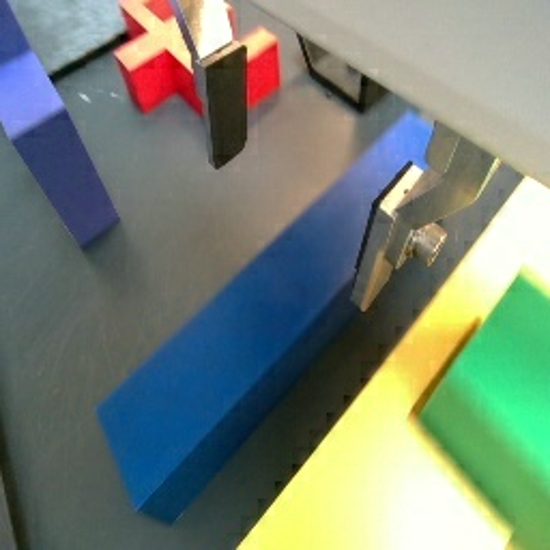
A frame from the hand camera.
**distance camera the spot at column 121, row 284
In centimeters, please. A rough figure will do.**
about 21 cm

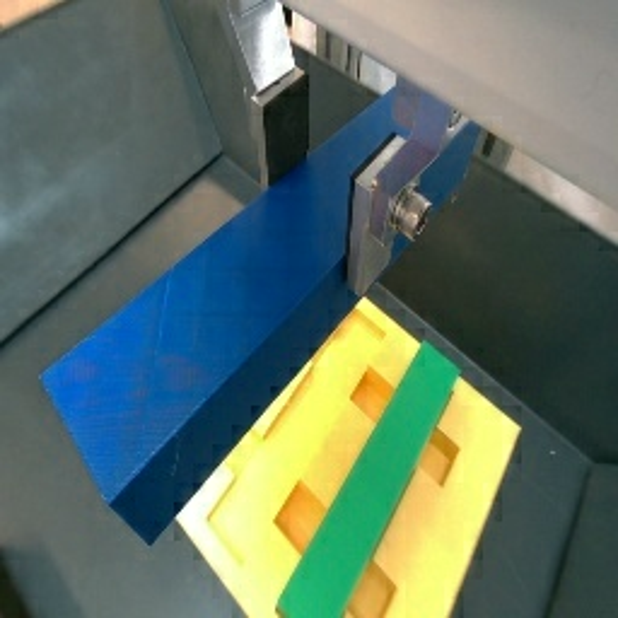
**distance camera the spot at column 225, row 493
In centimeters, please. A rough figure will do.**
about 30 cm

